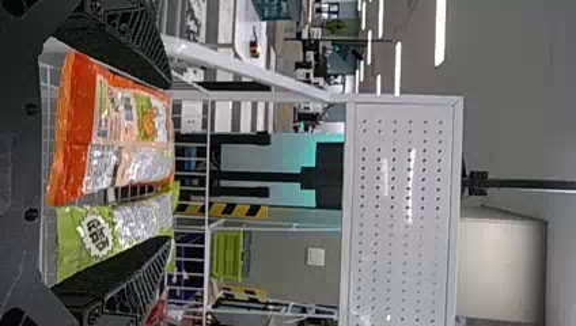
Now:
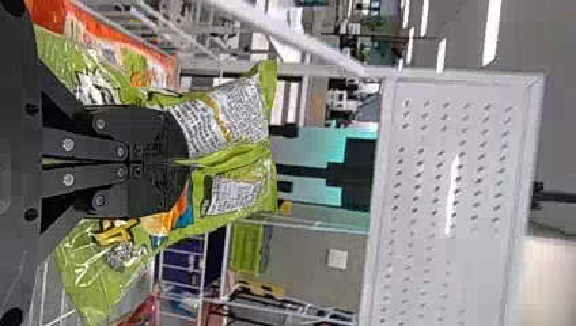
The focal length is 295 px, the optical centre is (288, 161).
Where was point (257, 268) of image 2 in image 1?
[240, 273]
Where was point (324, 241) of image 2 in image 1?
[302, 241]
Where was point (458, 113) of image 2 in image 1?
[404, 128]
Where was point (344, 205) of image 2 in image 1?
[318, 206]
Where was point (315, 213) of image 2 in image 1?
[293, 216]
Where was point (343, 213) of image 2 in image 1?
[318, 213]
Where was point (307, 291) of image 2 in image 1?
[290, 289]
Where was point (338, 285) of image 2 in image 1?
[319, 282]
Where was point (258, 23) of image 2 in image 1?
[248, 74]
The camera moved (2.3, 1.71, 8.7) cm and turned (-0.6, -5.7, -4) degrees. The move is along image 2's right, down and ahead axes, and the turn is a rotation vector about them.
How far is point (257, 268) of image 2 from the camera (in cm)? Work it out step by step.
Same point in image 1: (240, 273)
Lens distortion: small
Corrected for the turn = (240, 273) rotated by (0.6, 5.7, 4) degrees = (262, 266)
Disparity in x = 262 - 257 = 5 px, too small to triangulate
Depth by eye ≈ 185.8 cm
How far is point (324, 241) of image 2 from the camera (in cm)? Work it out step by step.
Same point in image 1: (302, 241)
Lens distortion: small
Corrected for the turn = (302, 241) rotated by (0.6, 5.7, 4) degrees = (326, 240)
Disparity in x = 326 - 324 = 2 px, too small to triangulate
Depth by eye ≈ 211.1 cm
